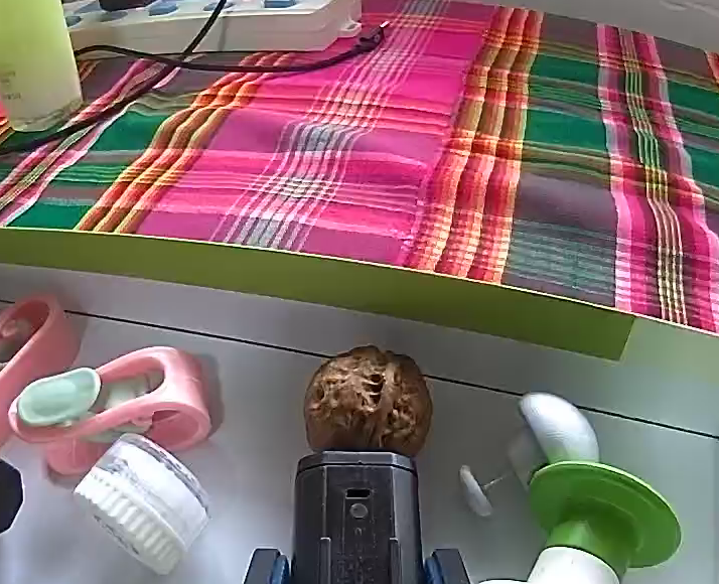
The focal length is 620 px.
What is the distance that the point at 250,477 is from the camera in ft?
0.465

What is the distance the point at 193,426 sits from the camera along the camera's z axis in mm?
141

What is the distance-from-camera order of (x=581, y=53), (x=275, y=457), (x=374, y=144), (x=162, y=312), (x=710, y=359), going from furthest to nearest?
(x=581, y=53), (x=374, y=144), (x=162, y=312), (x=275, y=457), (x=710, y=359)

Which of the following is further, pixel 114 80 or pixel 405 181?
pixel 114 80

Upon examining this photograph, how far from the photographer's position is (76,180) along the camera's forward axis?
253mm

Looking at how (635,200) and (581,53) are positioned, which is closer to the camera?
(635,200)

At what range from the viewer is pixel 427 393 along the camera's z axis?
0.140 metres

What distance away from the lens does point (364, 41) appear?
340 mm

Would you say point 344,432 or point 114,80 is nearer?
point 344,432

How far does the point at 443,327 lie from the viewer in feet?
0.478

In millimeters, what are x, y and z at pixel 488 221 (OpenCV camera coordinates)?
(44, -25, 210)

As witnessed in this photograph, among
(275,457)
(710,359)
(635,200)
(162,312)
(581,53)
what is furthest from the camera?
(581,53)

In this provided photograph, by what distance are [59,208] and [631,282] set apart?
0.219 metres

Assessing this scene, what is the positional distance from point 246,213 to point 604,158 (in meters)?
0.146

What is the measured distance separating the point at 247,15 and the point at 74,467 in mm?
281

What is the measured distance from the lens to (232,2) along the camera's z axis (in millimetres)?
350

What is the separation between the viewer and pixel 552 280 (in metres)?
0.188

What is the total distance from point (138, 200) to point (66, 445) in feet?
0.402

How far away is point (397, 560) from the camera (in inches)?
4.05

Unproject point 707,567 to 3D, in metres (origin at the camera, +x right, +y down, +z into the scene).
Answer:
(0.081, 0.059, 0.116)

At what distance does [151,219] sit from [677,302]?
18.5 cm

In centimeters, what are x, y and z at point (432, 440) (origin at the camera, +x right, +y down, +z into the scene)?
(1.8, 3.6, 14.6)

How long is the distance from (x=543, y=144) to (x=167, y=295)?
0.541ft
